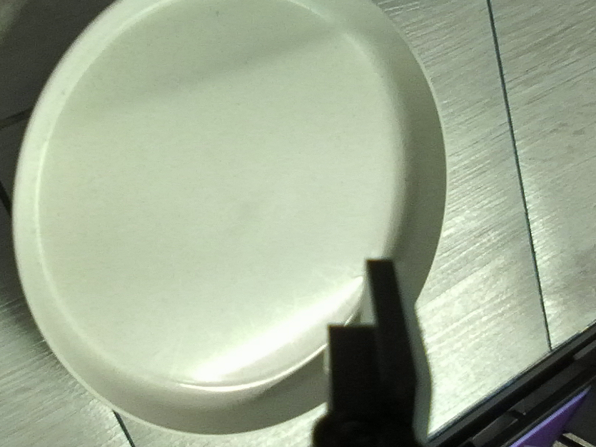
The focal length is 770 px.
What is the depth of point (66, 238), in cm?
37.6
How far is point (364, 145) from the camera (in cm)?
45.3
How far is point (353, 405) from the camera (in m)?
0.11
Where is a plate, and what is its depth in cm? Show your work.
Position in the image: (233, 163)
Opposite edges: (69, 370), (381, 11)
Size in pixels = √((381 − 69)² + (370 − 11)²) = 476 px
Actual size ≈ 25.1 cm
Depth = focal length × actual size ÷ size in pixels = 770 × 25.1 ÷ 476 = 40.6 cm
